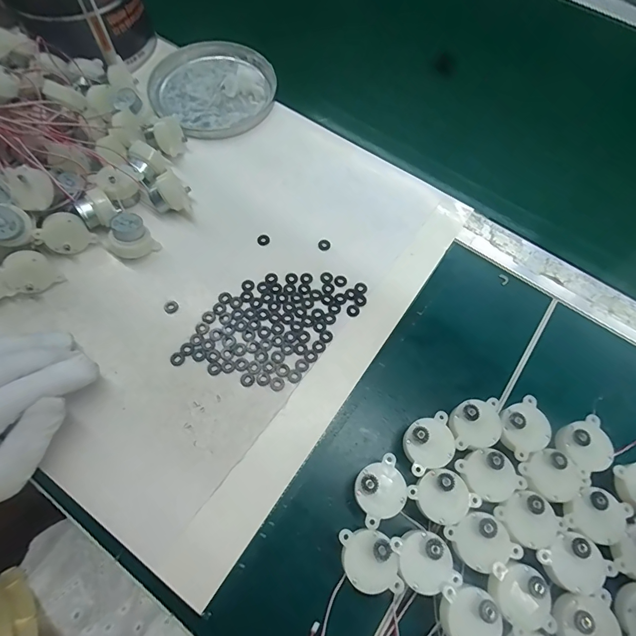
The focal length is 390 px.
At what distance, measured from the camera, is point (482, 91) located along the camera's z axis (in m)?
1.001

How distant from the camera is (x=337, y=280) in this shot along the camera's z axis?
332 mm

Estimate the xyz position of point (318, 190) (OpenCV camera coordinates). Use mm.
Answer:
(0, -120, 369)

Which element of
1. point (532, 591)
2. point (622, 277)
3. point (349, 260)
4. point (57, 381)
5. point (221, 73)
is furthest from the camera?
point (622, 277)

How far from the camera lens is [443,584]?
0.228 meters

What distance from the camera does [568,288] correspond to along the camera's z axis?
13.30 inches

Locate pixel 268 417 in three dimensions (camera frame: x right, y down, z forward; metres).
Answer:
(-0.036, 0.073, 0.285)

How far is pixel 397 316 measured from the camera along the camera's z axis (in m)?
0.322

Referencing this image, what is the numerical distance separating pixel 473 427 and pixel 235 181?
29.3 centimetres

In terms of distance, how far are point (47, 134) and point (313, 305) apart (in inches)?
10.25

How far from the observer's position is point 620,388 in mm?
303

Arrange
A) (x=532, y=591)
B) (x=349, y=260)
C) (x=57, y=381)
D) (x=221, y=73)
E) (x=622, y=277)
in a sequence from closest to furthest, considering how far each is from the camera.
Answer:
(x=532, y=591)
(x=57, y=381)
(x=349, y=260)
(x=221, y=73)
(x=622, y=277)

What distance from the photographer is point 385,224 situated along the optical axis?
1.173 ft

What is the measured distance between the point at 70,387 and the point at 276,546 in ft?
0.563

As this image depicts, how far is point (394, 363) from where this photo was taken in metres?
0.307

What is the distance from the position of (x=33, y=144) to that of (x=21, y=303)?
13.1cm

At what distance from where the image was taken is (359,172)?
0.378 meters

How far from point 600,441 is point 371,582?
17.7 cm

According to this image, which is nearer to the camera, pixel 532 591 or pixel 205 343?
pixel 532 591

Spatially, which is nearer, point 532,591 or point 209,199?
point 532,591

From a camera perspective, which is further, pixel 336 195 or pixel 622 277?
pixel 622 277

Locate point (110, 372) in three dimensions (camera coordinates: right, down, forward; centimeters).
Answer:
(-15.4, 4.1, 29.0)

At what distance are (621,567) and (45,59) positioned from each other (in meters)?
0.607
